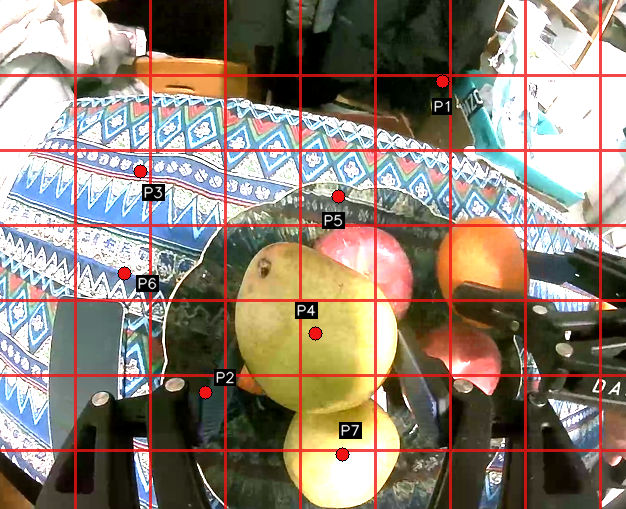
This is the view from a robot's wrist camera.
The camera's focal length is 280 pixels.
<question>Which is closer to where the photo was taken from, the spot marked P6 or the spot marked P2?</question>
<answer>the spot marked P2</answer>
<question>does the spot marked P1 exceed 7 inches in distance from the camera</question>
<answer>yep</answer>
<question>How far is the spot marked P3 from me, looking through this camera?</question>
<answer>7.9 inches</answer>
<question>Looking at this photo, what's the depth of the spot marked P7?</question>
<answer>4.4 inches</answer>
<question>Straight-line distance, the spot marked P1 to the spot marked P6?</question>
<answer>23.1 inches</answer>
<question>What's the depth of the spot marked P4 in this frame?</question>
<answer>3.4 inches</answer>
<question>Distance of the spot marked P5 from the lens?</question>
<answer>9.1 inches</answer>
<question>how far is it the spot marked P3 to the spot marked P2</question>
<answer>8.2 inches</answer>
